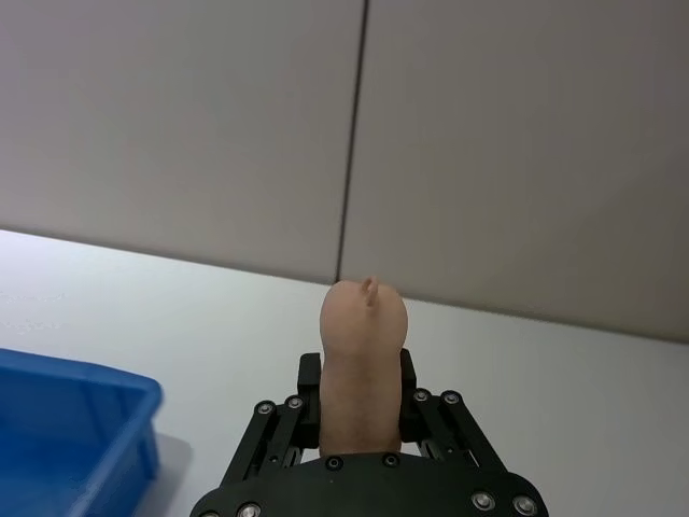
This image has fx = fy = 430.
Question: Locate the box and estimate the distance from the camera (cm).
Answer: <75, 427>, 29 centimetres

